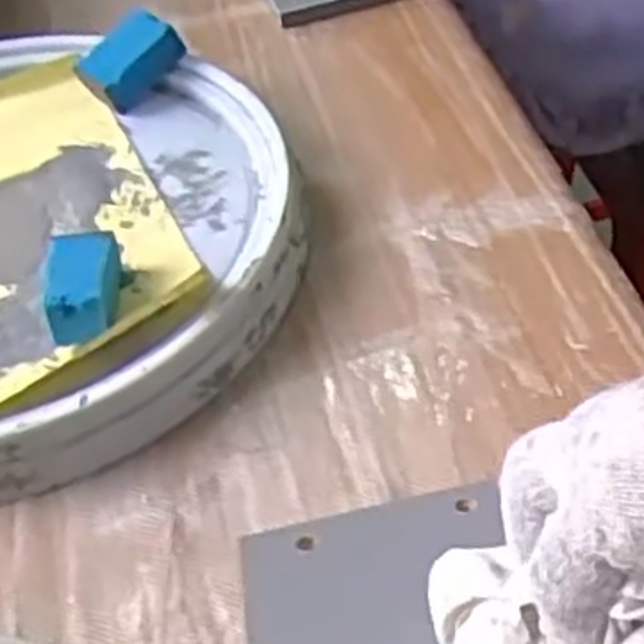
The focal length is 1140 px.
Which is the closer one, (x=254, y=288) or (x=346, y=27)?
(x=254, y=288)

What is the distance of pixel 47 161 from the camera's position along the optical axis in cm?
63.8

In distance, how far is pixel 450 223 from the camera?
592 millimetres

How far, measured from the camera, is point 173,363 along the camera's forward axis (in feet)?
1.69

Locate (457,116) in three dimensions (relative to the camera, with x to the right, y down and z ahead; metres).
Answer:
(0.079, -0.120, 0.655)

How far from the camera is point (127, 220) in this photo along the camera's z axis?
595 millimetres

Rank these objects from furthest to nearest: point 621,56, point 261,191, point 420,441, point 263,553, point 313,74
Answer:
point 621,56 → point 313,74 → point 261,191 → point 420,441 → point 263,553

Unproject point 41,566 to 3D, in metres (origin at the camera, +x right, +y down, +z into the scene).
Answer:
(-0.111, 0.097, 0.488)

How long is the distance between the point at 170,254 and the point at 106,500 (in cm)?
12.9

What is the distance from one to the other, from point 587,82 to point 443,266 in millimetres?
370

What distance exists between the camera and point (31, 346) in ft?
1.77

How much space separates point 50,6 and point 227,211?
36.0cm

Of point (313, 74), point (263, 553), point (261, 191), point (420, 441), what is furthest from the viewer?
point (313, 74)

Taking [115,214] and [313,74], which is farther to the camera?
[313,74]

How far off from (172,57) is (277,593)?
0.34m

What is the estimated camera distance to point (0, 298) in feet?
1.86

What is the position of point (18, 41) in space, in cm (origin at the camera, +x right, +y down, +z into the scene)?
(-18.0, -16.8, 69.3)

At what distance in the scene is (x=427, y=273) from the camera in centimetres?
56.8

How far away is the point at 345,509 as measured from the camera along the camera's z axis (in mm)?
485

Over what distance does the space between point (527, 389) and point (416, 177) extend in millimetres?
156

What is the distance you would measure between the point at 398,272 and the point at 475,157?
0.308ft

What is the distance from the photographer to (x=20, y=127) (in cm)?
65.7
